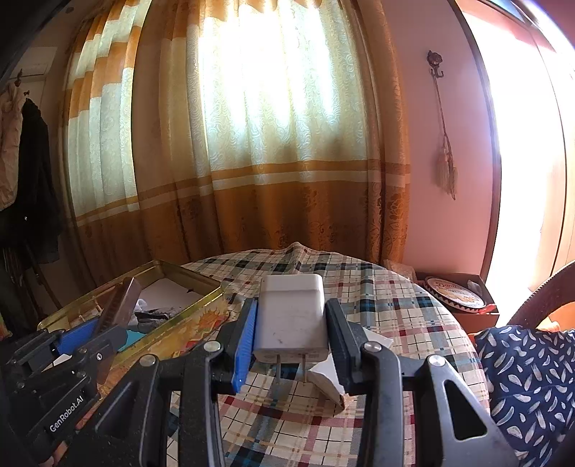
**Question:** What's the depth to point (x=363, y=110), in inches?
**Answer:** 20.0 in.

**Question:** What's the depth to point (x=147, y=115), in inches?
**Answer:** 22.7 in.

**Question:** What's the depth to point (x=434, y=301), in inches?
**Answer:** 9.7 in.

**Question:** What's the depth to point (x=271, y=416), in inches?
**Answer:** 5.8 in.

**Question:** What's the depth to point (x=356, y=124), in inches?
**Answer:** 21.3 in.

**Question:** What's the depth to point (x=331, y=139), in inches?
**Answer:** 25.5 in.

